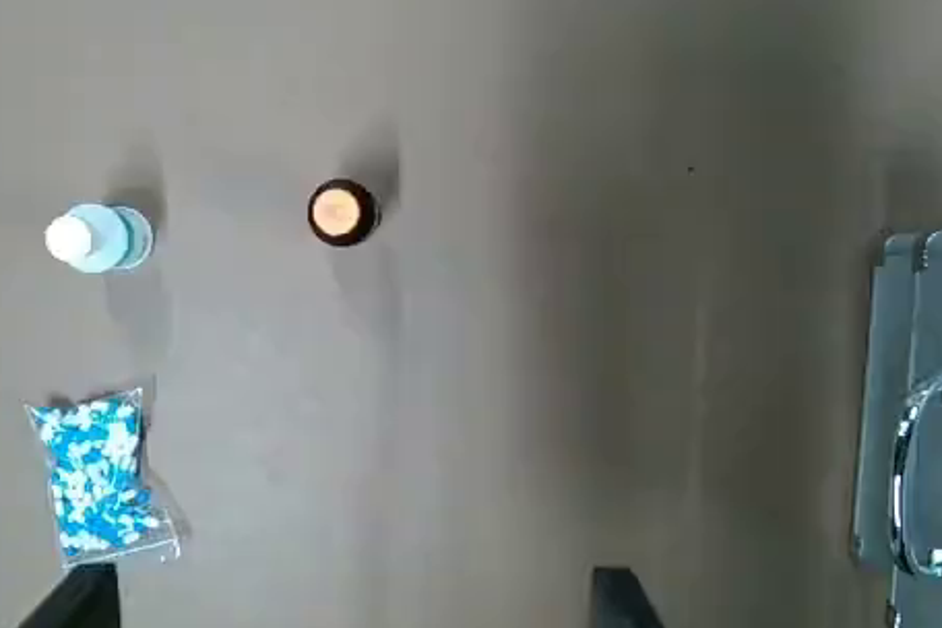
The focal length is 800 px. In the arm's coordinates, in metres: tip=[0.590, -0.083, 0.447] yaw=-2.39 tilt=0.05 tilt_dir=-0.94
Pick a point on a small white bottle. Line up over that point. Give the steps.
Small white bottle: at (93, 236)
Going straight down, the gripper lands at: (398, 340)
Gap right in the picture ≈ -0.193 m
Gap up in the picture ≈ 0.076 m
Picture right, in the arm's axes = (cos(yaw), sin(yaw)) = (cos(-2.39), sin(-2.39)) = (-0.731, -0.683)
Picture up, in the arm's axes = (-sin(yaw), cos(yaw)) = (0.683, -0.731)
Move = gap right × picture right + gap up × picture up = -0.193 × (-0.731, -0.683) + 0.076 × (0.683, -0.731) = (0.193, 0.076) m
Target = tip + move = (0.590, -0.083) + (0.193, 0.076) = (0.783, -0.007) m
Length of the move = √(0.193² + 0.076²) = 0.207 m
Lined up to begin with (within 0.02 m)? 0.207 ≥ 0.02, so no
